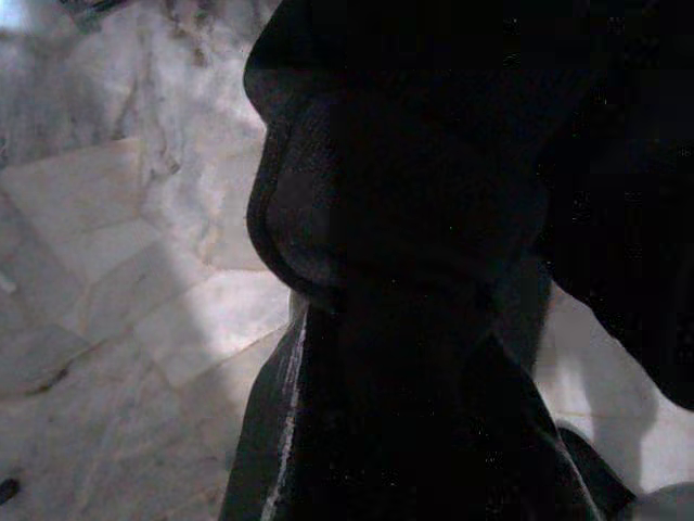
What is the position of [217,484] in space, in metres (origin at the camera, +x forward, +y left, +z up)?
(0.668, 0.203, -0.343)

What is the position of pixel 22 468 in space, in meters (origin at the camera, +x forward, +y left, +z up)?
(0.715, 0.535, -0.339)

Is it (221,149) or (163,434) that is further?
(221,149)

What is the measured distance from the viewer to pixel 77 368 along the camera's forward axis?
2.515 feet

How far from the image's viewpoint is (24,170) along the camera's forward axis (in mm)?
932

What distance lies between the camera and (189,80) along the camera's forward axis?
0.96m

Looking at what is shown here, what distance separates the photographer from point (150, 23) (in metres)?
1.05

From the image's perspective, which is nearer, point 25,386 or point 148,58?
point 25,386

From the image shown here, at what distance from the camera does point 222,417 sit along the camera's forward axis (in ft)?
2.31

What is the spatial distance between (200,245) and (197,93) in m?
0.36

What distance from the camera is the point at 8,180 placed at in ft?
3.05

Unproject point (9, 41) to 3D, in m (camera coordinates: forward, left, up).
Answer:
(1.088, 0.846, 0.542)

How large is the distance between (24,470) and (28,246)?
41.4 cm

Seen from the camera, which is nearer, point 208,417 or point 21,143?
point 208,417

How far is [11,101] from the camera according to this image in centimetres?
101.0

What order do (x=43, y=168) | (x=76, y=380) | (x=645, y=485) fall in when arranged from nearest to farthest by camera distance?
(x=645, y=485) < (x=76, y=380) < (x=43, y=168)

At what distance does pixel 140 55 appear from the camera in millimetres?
1011

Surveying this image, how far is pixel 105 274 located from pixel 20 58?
2.174 ft

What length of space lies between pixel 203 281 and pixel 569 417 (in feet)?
2.09

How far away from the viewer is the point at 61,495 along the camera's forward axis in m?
0.69

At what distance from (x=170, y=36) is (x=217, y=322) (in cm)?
71.1

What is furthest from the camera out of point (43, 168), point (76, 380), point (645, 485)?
point (43, 168)

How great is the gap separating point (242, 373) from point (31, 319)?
1.418ft
